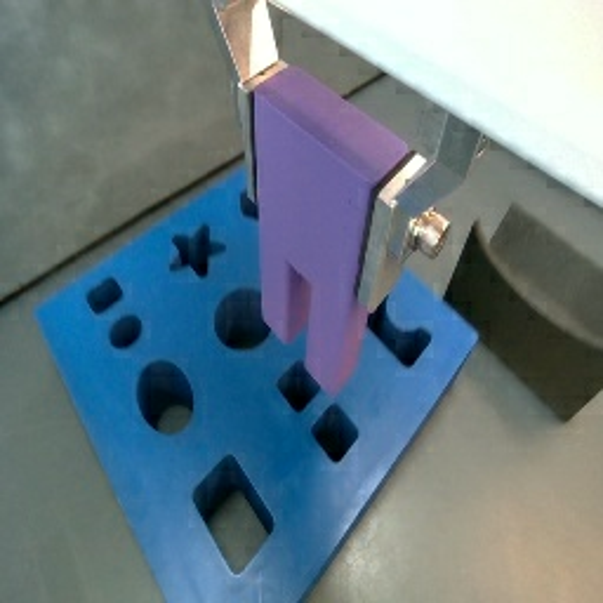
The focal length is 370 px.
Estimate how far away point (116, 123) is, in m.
0.361
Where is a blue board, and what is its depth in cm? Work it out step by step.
Position in the image: (170, 321)
Endpoints: (68, 287), (372, 493)
Apparent size = √((372 − 68)² + (493 − 287)²) = 367 px
True size ≈ 23.9 cm
Distance = focal length × true size ÷ apparent size = 370 × 23.9 ÷ 367 = 24.1 cm
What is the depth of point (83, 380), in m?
0.237
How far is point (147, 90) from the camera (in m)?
0.373
